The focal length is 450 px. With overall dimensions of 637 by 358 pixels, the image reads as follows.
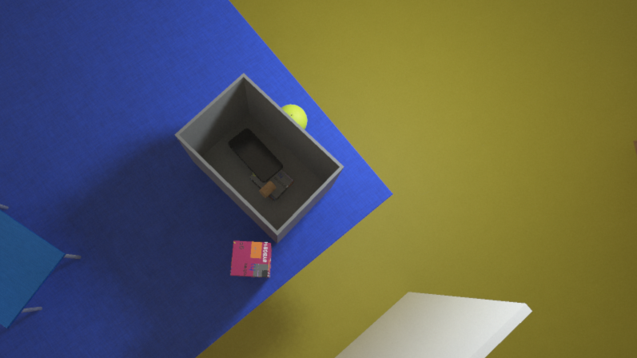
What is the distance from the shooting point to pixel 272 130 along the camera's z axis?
1.131 metres

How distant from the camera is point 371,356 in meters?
1.404

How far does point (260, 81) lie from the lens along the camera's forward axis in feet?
3.938

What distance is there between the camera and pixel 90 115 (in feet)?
3.730

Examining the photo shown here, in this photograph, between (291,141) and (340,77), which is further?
(340,77)

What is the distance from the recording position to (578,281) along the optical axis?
187.5 centimetres

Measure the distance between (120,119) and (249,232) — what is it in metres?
0.447

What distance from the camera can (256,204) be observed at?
112.3cm

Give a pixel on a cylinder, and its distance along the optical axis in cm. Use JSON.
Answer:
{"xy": [268, 188], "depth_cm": 107.9}

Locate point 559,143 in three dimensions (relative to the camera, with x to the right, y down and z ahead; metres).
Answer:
(1.069, -0.158, 2.005)

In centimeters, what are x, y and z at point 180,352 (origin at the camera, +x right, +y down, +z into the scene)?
(-32.2, 40.2, 103.5)

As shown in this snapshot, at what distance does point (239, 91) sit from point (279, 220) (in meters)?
0.334

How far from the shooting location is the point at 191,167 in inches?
44.55

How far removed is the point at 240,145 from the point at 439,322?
2.370 ft

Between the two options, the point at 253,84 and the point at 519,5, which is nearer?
the point at 253,84

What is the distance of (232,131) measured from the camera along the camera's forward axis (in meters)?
1.159

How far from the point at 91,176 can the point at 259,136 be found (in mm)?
430

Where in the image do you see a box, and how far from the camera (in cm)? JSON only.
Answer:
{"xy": [251, 259], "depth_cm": 88.9}

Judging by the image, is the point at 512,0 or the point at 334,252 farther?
the point at 512,0

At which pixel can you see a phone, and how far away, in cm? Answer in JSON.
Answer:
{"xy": [255, 155], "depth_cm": 111.3}
